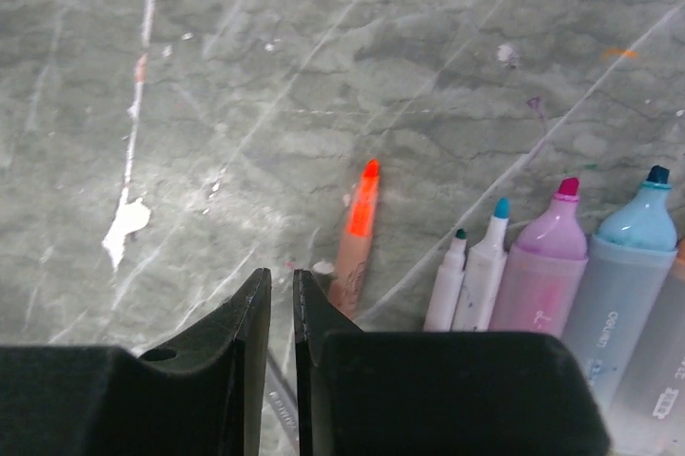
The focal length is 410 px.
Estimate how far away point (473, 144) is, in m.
0.14
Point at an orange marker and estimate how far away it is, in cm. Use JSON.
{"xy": [360, 228], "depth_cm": 15.0}
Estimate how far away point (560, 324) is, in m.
0.14
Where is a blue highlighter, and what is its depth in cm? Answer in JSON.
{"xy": [631, 256], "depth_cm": 13.0}
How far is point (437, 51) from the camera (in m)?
0.13
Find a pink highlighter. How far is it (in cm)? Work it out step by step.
Position in the image: (545, 261)
Endpoints: (511, 246), (582, 270)
Size in pixels = sqrt((582 - 511)^2 + (270 - 246)^2) = 75 px
True size: about 2.3 cm
Depth = focal length * true size / size in pixels = 410 * 2.3 / 75 = 12.6 cm
